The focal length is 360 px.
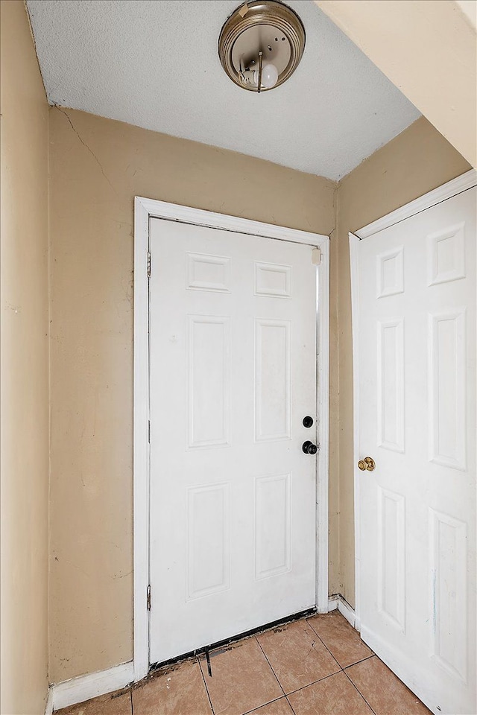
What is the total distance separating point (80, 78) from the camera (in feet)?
4.22

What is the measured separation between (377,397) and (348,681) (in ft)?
4.00

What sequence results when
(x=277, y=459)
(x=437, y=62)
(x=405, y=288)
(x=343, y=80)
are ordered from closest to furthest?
(x=437, y=62) < (x=343, y=80) < (x=405, y=288) < (x=277, y=459)

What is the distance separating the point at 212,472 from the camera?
168cm

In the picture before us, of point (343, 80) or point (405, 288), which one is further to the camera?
point (405, 288)

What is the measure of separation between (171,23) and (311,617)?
8.50 feet

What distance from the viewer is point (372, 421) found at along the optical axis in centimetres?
172

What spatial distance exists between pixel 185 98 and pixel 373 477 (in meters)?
1.83

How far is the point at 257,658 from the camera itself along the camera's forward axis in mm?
1630

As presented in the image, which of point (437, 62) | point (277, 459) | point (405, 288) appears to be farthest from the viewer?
point (277, 459)

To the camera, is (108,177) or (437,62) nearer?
(437,62)

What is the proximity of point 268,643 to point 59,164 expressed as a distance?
2332 millimetres

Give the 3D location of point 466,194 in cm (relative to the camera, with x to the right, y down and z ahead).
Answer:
(83, -59, 129)

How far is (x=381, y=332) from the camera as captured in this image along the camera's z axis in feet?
5.50

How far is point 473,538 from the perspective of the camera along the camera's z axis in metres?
1.25

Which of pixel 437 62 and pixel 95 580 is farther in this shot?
pixel 95 580

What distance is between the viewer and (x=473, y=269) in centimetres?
125

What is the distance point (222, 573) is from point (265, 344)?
112 centimetres

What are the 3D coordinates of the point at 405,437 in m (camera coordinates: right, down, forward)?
(0.73, 0.35, 1.54)

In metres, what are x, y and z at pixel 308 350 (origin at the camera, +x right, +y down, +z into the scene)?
(0.38, -0.04, 1.91)

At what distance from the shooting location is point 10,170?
86 centimetres

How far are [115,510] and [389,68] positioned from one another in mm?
1710

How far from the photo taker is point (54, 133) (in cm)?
141
